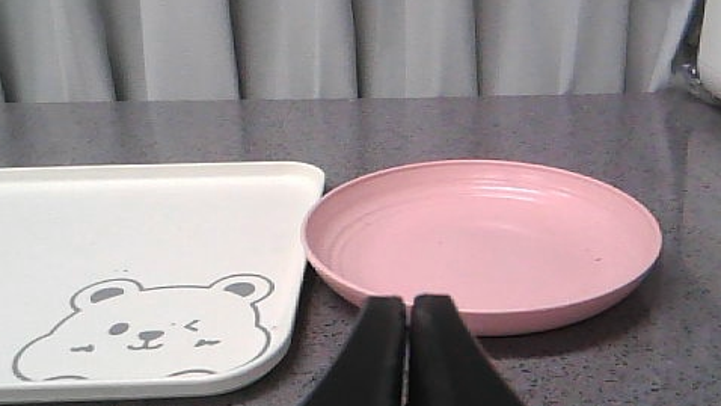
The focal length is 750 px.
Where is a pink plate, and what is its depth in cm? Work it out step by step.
Position in the image: (533, 246)
Endpoints: (306, 247), (659, 247)
Span in the image = 659 - 306 = 353 px
Real span ≈ 18.7 cm
Depth = focal length * real span / span in the image = 750 * 18.7 / 353 = 39.7 cm
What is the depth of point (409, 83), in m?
0.812
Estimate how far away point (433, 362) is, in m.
0.094
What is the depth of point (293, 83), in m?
0.815
